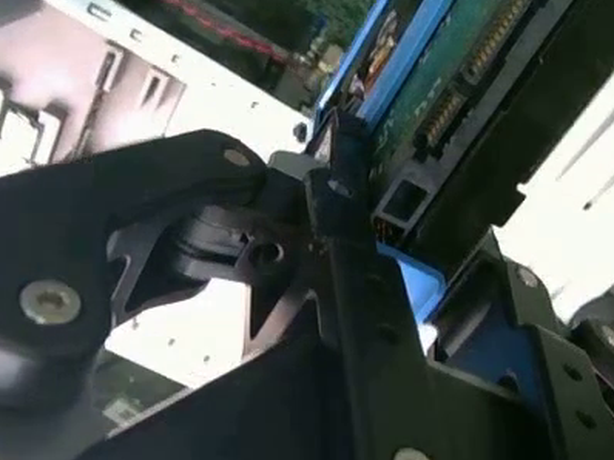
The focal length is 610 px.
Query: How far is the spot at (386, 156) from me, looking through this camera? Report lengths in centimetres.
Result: 13.5 centimetres
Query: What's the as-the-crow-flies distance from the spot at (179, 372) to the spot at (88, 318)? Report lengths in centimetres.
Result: 62.3 centimetres
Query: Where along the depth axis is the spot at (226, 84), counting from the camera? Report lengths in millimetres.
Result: 305 millimetres
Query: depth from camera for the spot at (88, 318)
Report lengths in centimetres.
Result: 7.2 centimetres
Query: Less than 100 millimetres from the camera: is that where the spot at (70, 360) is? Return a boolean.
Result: true
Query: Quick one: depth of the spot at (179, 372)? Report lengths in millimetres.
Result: 669 millimetres
